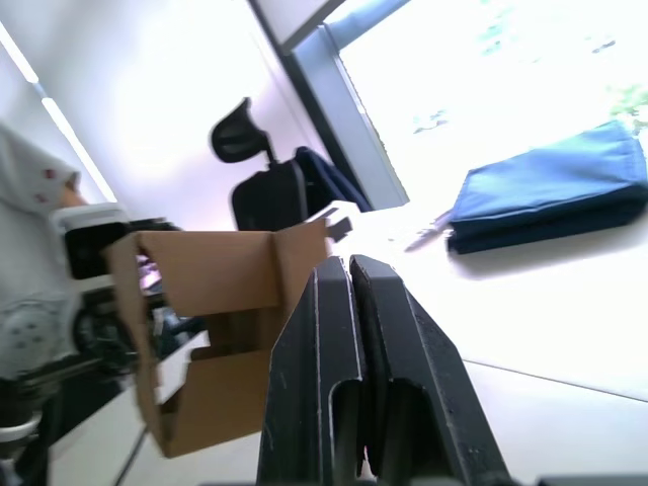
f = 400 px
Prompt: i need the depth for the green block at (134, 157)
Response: I can't tell, because I don't see any green block.

